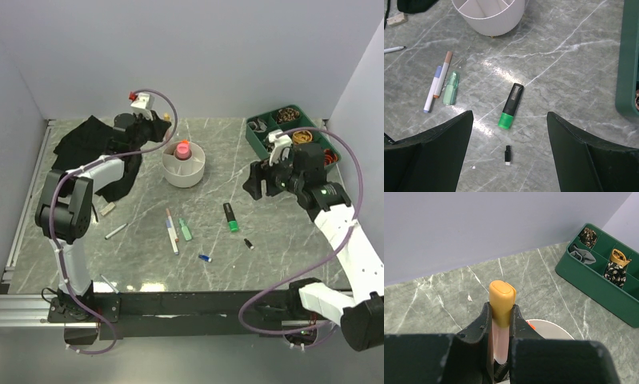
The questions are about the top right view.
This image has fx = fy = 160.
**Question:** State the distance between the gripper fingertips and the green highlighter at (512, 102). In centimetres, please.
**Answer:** 20.2 centimetres.

